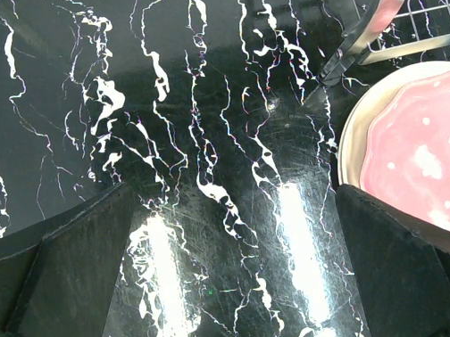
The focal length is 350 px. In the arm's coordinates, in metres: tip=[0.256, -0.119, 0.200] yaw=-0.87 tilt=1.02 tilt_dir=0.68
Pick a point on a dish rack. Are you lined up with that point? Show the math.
Dish rack: at (429, 5)
Spot straight below the gripper: (229, 200)
Error right in the picture ≈ 0.211 m
Error up in the picture ≈ 0.212 m
Picture right, in the arm's axes = (cos(yaw), sin(yaw)) = (cos(-0.87), sin(-0.87)) = (0.645, -0.764)
Picture up, in the arm's axes = (-sin(yaw), cos(yaw)) = (0.764, 0.645)
Move = error right * picture right + error up * picture up = 0.211 * (0.645, -0.764) + 0.212 * (0.764, 0.645) = (0.298, -0.024) m
New position = tip + move = (0.256, -0.119) + (0.298, -0.024) = (0.554, -0.143) m
Distance to move = sqrt(0.298^2 + (-0.024)^2) = 0.299 m
Lined up (within 0.02 m)? 0.299 >= 0.02, so no
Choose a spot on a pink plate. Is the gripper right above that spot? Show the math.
Pink plate: at (446, 157)
Spot straight below the gripper: (229, 200)
Error right in the picture ≈ 0.202 m
Error up in the picture ≈ 0.042 m
Picture right, in the arm's axes = (cos(yaw), sin(yaw)) = (cos(-0.87), sin(-0.87)) = (0.645, -0.764)
Picture up, in the arm's axes = (-sin(yaw), cos(yaw)) = (0.764, 0.645)
Move = error right * picture right + error up * picture up = 0.202 * (0.645, -0.764) + 0.042 * (0.764, 0.645) = (0.162, -0.127) m
New position = tip + move = (0.256, -0.119) + (0.162, -0.127) = (0.418, -0.246) m
Distance to move = sqrt(0.162^2 + (-0.127)^2) = 0.206 m
Lined up (within 0.02 m)? 0.206 >= 0.02, so no
